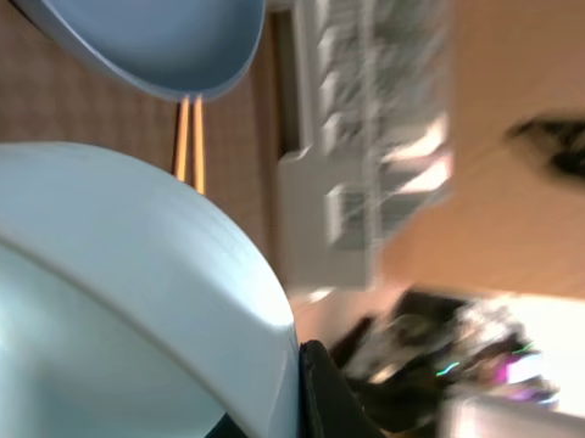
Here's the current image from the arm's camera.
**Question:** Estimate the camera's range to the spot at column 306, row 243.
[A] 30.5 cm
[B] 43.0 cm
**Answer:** [B]

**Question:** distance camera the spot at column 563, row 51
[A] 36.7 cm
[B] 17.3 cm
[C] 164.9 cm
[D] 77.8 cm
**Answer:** [D]

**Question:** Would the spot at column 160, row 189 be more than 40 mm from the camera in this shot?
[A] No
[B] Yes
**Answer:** [B]

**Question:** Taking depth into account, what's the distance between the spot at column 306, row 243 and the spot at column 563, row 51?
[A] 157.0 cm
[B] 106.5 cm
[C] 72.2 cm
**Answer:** [C]

